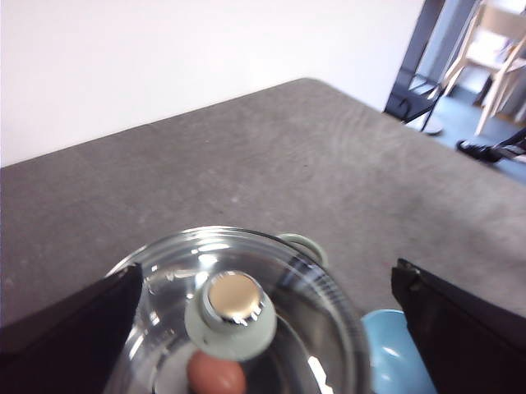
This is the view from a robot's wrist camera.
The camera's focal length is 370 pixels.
If I wanted my jaws lined up with the brown egg seen at (212, 375), how far would I slide sideways?
1) right by 0.05 metres 2) left by 0.05 metres
2) left by 0.05 metres

Could you estimate how far the blue plate seen at (399, 369) is from the fingertips of the gripper?
1) 1.06 metres 2) 0.64 metres 3) 0.23 metres 4) 0.39 metres
4) 0.39 metres

